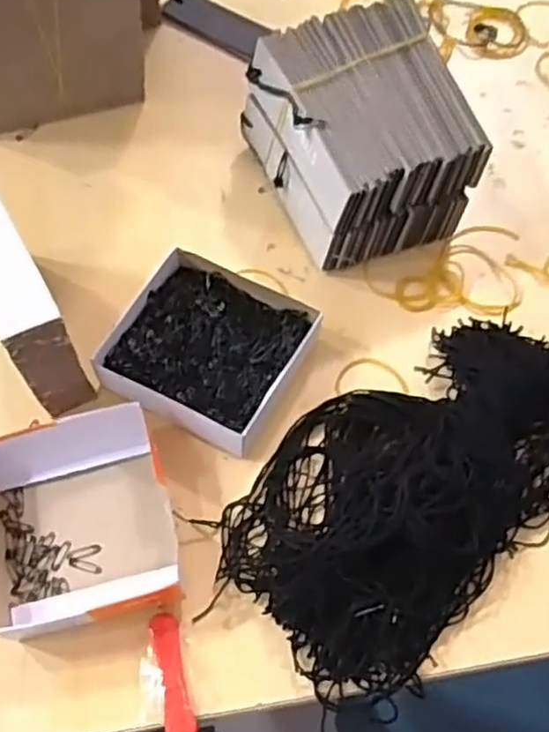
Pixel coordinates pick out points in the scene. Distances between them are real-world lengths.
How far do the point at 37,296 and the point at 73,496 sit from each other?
11.6 centimetres

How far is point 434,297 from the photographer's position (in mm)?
471

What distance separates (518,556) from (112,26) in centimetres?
42.0

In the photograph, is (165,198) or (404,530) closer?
(404,530)

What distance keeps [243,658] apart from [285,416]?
14.6 centimetres

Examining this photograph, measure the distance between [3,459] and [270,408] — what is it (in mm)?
161

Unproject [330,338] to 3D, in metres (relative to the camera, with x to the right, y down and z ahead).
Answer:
(0.032, -0.011, 0.452)

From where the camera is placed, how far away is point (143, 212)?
50.4 centimetres

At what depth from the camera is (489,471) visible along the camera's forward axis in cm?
37.9

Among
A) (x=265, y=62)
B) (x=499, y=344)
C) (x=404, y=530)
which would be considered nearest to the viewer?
(x=404, y=530)

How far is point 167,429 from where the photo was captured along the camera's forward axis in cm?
41.4

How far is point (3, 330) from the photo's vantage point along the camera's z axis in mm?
333

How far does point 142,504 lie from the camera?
37.9 centimetres

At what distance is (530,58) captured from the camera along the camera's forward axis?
59.1 centimetres

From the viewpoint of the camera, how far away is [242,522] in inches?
14.96

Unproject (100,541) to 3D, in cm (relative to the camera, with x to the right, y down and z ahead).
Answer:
(-9.9, 10.1, 36.9)

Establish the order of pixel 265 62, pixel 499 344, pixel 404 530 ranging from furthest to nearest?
1. pixel 265 62
2. pixel 499 344
3. pixel 404 530

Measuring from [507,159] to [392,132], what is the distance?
0.131 m

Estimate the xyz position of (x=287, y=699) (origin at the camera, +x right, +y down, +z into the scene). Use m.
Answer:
(0.007, 0.174, 0.332)

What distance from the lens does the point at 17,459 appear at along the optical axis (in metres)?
0.387

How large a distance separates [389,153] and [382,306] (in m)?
0.088

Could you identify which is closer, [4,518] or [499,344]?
[4,518]

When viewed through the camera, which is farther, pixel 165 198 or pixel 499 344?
pixel 165 198
